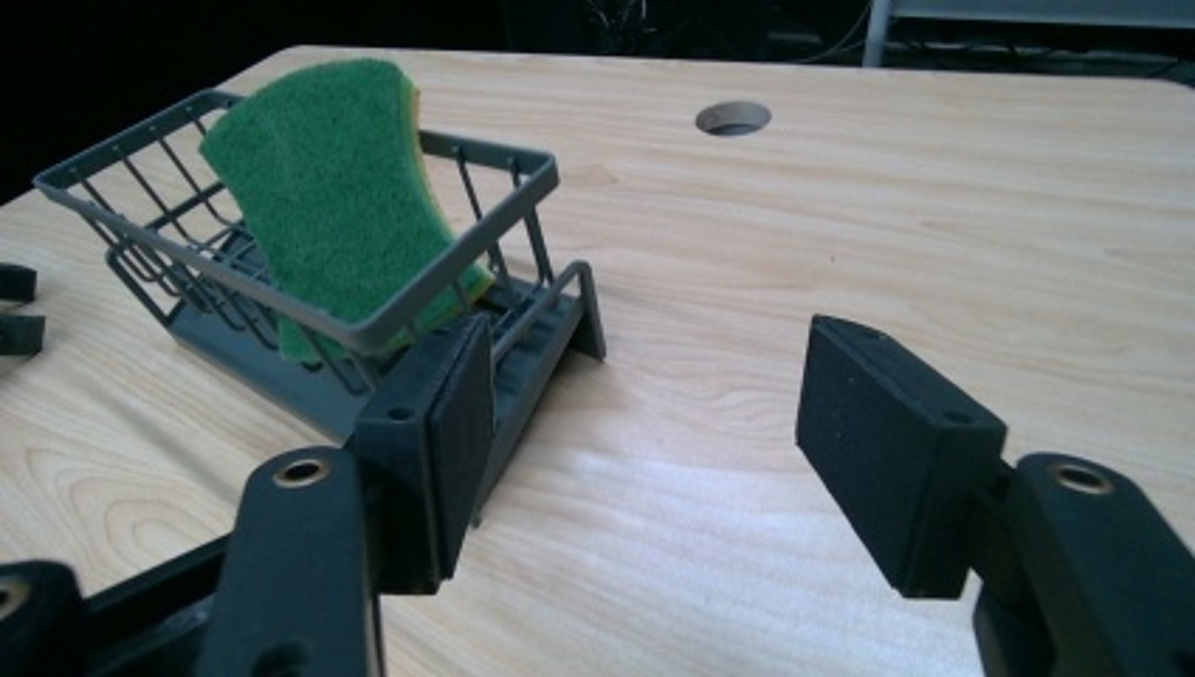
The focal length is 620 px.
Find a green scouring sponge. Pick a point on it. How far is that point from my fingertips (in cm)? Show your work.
Where the fingertips would meet: at (644, 374), depth ≈ 11.2 cm
Green scouring sponge: at (314, 153), depth ≈ 21.0 cm
Ahead = object depth - fingertip depth = 21.0 - 11.2 = 9.8 cm
Right of the fingertips ≈ -10.6 cm
Down from the fingertips ≈ -7.0 cm
Straight-line distance = sqrt(ahead^2 + right^2 + down^2) = sqrt(9.8^2 + (-10.6)^2 + (-7.0)^2) = 16.0 cm
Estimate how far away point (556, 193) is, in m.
0.38
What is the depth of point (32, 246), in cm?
45.0
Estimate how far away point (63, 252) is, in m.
0.44
